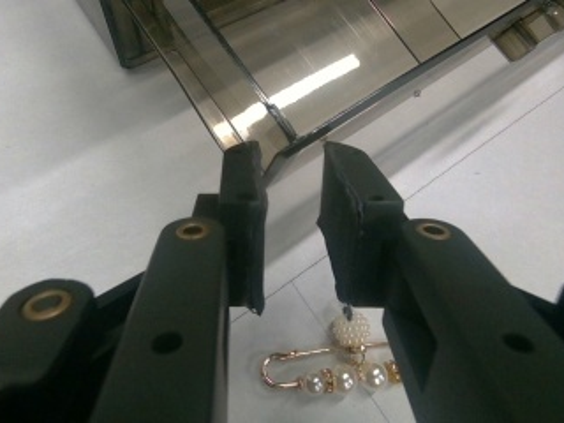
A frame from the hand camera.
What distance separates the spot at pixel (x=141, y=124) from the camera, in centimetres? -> 14.3 centimetres
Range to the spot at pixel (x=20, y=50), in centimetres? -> 14.4 centimetres
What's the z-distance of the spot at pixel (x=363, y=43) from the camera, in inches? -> 6.9 inches
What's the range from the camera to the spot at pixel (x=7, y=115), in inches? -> 5.3 inches
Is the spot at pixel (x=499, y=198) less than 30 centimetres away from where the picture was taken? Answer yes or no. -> Yes
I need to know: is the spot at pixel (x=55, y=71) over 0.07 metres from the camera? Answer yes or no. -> Yes
